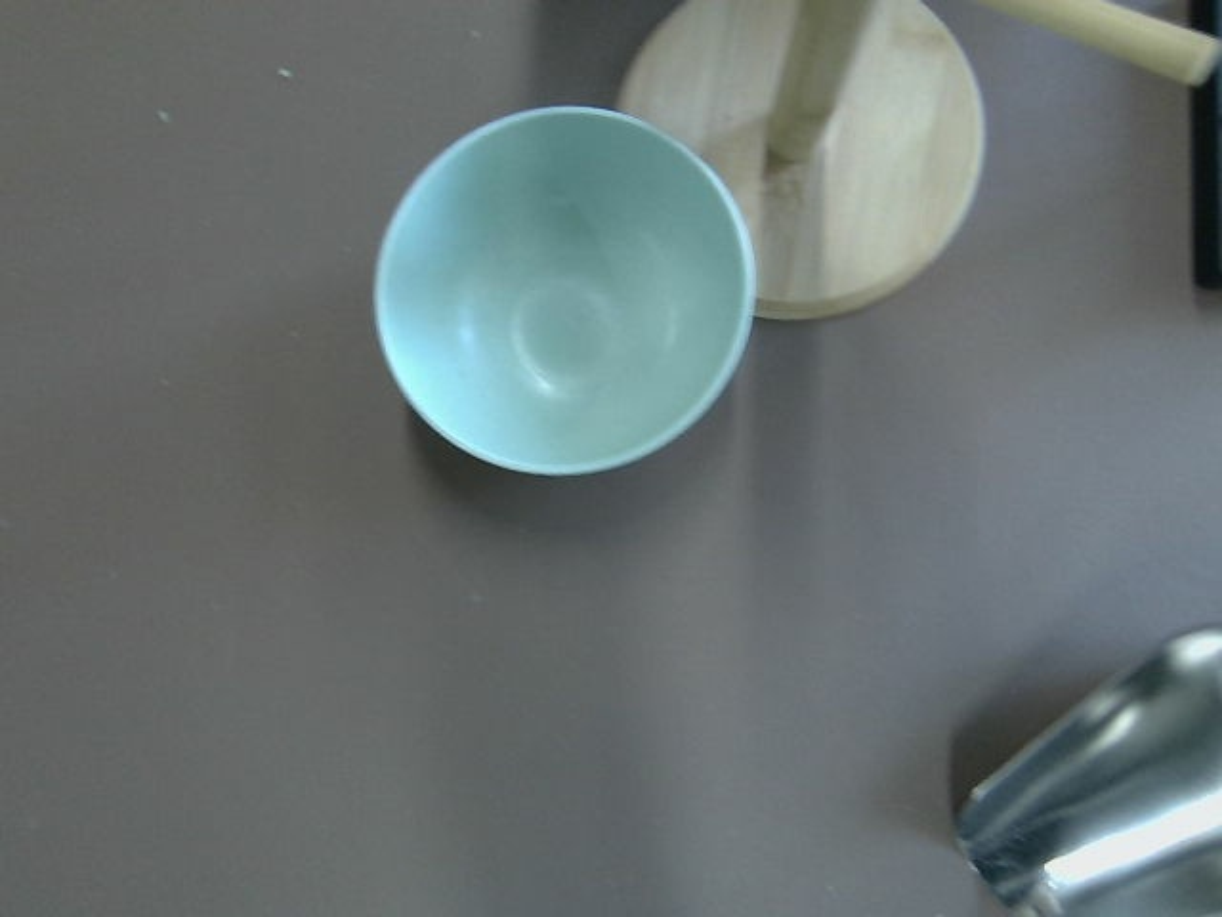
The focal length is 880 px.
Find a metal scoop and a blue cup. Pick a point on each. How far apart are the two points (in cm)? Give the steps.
Metal scoop: at (1100, 820), depth ≈ 32.6 cm
Blue cup: at (566, 281), depth ≈ 36.5 cm
Difference across the image ≈ 28.8 cm
Depth difference = 36.5 - 32.6 = 3.9 cm
Straight-line distance = √(difference across the image² + depth difference²) = √(28.8² + 3.9²) = 29.1 cm
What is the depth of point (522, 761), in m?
0.361
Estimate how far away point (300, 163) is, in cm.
38.3
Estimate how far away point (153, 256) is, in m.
0.385
